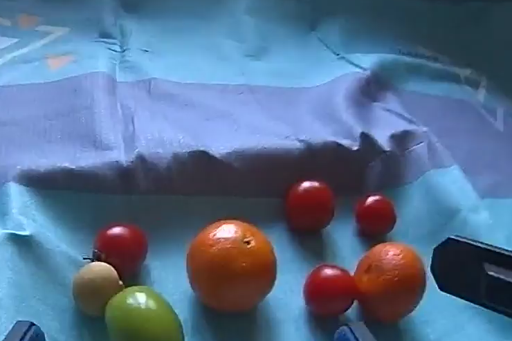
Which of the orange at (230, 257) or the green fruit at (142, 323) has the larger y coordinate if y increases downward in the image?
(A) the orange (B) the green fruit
B

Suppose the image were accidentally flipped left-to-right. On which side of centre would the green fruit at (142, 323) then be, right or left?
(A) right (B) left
A

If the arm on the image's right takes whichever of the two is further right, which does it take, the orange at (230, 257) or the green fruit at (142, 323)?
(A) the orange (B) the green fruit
A

